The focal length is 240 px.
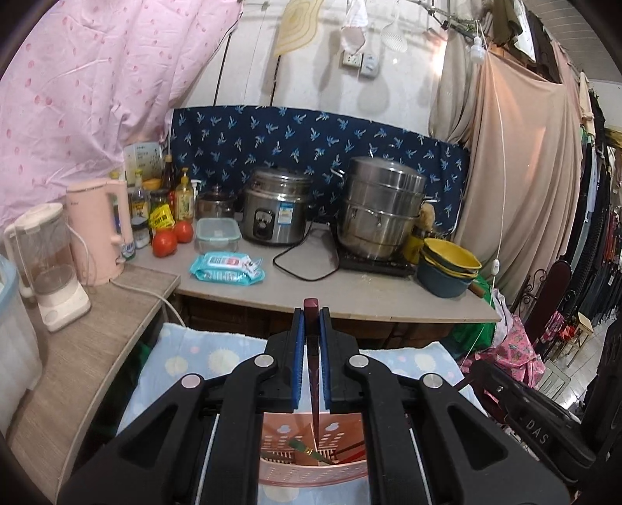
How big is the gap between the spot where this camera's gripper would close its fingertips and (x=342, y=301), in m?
0.512

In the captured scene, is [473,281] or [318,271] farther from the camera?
[473,281]

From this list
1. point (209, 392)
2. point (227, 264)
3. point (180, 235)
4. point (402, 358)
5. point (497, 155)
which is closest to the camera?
point (209, 392)

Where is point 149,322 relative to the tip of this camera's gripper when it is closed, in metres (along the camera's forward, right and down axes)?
(0.261, -0.332, 0.109)

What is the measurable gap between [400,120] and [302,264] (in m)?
0.878

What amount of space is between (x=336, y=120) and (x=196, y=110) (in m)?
0.632

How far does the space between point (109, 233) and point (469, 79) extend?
1.533 metres

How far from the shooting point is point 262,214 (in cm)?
77.6

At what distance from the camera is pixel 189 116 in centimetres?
86.6

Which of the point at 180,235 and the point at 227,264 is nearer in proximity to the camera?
the point at 227,264

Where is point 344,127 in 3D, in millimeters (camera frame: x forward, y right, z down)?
(916, 141, -533)

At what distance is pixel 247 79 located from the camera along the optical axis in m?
0.895

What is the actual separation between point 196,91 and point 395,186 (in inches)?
41.28

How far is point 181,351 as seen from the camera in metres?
0.385

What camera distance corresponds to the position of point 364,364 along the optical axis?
0.080m

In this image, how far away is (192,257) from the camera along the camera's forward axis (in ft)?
2.212

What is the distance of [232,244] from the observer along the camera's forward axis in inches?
27.85

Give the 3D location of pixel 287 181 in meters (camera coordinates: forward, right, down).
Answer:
(0.765, -0.081, -0.234)

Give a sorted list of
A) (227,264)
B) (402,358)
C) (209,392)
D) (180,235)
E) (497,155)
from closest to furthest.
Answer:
1. (209,392)
2. (402,358)
3. (227,264)
4. (180,235)
5. (497,155)

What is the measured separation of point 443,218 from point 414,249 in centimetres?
25.8

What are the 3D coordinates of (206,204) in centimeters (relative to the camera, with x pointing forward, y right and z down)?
(90.1, -43.0, -19.5)

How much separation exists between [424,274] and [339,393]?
0.791m

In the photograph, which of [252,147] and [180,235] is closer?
[180,235]

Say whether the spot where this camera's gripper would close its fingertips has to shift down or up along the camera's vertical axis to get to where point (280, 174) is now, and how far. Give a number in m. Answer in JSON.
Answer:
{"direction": "up", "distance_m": 0.291}

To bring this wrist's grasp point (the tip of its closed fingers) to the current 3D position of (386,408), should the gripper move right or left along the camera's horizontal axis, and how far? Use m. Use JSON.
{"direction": "right", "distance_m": 0.023}

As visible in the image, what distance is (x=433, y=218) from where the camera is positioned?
0.861 metres

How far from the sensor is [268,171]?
0.759 metres
